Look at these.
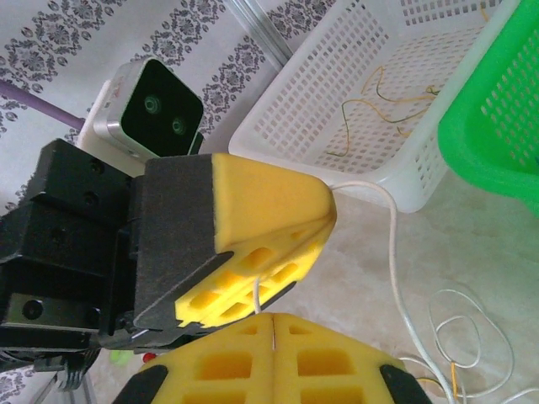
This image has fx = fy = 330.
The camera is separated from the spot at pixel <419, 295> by 10.7 inches.
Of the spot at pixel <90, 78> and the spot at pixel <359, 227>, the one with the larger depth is the spot at pixel <90, 78>.
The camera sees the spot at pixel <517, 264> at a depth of 9.4 inches.
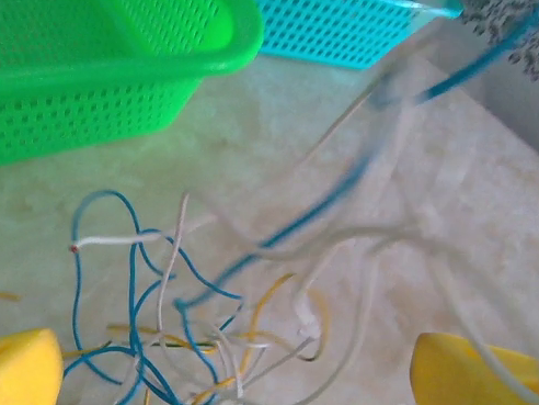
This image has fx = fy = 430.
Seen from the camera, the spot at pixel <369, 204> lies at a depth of 14.4 inches.
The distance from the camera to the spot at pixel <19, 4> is 12.7 inches.
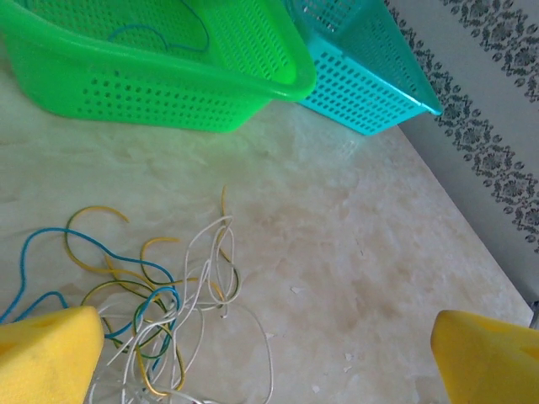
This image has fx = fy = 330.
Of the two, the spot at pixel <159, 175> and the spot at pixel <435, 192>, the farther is the spot at pixel <435, 192>.
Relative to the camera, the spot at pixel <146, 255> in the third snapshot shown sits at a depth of 9.3 inches.
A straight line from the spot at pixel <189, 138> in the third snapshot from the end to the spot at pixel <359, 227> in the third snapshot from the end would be 9.1 inches long.
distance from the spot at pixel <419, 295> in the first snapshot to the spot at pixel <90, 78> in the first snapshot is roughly 23.6 inches
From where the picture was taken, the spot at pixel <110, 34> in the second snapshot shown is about 13.6 inches away.
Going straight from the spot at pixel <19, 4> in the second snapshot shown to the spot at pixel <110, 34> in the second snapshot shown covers 2.9 inches.
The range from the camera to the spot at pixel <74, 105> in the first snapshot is 22.0 inches.
